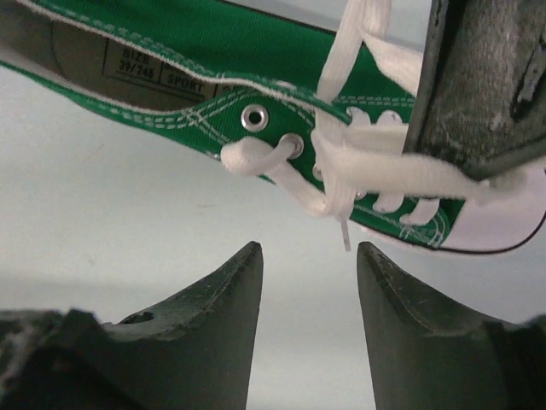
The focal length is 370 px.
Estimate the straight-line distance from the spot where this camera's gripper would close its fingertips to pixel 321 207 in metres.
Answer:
0.018

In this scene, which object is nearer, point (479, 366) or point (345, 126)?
point (479, 366)

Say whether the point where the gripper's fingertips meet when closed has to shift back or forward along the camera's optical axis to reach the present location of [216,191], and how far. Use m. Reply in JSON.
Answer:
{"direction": "forward", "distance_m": 0.063}

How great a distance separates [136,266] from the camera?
0.742 feet

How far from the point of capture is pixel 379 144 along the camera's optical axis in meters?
0.109

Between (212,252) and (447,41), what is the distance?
17.5 cm

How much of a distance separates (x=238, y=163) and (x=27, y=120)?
0.138m

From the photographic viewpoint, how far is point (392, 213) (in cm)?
16.1

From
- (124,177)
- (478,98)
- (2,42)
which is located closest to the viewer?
(478,98)

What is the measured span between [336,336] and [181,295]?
172 mm

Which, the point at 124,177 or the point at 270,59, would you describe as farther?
the point at 124,177

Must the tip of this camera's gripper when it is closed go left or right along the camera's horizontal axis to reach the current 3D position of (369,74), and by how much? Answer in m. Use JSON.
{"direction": "right", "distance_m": 0.028}

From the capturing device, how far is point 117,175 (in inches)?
8.23

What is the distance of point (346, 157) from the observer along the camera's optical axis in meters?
0.105

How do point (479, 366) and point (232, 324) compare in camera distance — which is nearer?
point (479, 366)

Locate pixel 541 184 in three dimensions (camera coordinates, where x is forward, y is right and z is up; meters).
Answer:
(0.170, 0.134, 0.010)

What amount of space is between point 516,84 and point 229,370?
0.310 feet

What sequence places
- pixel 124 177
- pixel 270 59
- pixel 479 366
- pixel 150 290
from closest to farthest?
pixel 479 366 < pixel 270 59 < pixel 124 177 < pixel 150 290

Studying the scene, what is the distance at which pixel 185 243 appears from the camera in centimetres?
22.1

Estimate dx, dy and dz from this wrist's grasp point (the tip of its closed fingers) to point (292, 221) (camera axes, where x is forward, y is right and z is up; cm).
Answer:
(6.8, -0.3, 0.8)

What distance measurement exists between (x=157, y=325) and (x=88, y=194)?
162mm

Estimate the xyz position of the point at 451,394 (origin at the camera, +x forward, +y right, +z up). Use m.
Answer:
(0.054, 0.027, -0.029)

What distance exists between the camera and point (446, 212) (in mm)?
166

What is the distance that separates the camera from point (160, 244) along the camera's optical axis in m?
0.221

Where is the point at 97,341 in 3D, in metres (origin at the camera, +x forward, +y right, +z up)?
(0.043, -0.020, -0.015)

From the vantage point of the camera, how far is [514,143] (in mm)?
77

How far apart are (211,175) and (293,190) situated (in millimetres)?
75
